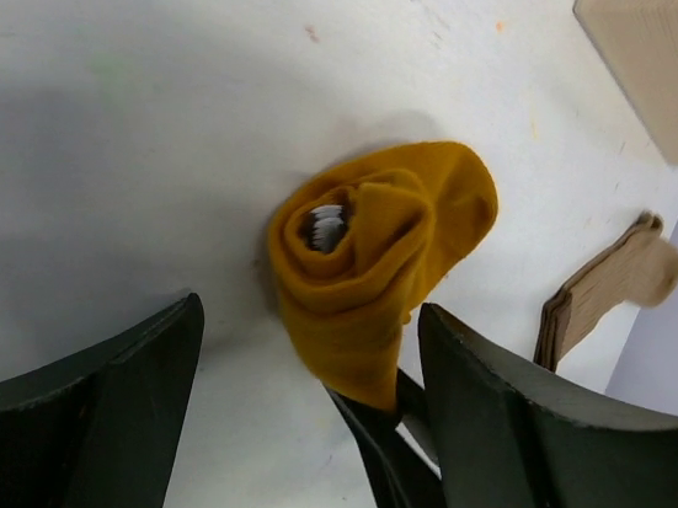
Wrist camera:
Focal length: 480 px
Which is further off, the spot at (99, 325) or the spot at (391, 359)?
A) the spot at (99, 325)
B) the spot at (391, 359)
B)
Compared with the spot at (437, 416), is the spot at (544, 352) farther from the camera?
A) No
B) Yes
B)
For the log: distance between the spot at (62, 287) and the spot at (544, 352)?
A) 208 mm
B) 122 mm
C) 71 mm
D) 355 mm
D)
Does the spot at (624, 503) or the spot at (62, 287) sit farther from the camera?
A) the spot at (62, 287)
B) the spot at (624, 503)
A)
